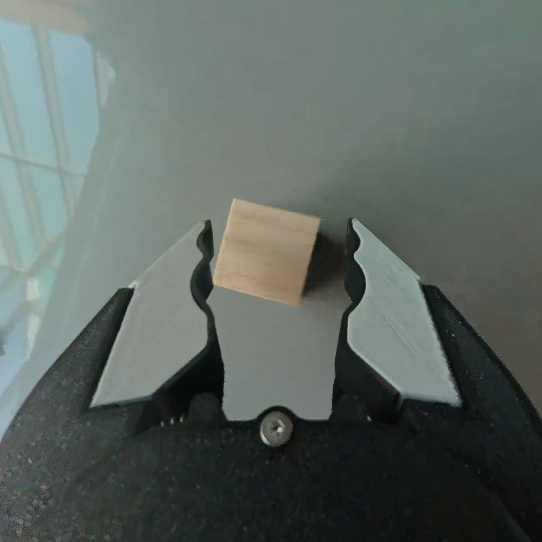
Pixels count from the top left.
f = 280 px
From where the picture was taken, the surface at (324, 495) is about 4.7 cm away.
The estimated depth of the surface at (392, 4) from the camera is 18.8 cm.
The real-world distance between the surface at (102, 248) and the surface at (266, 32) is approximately 20.8 cm.
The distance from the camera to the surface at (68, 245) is 22.7 cm.
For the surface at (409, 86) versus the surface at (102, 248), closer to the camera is the surface at (409, 86).
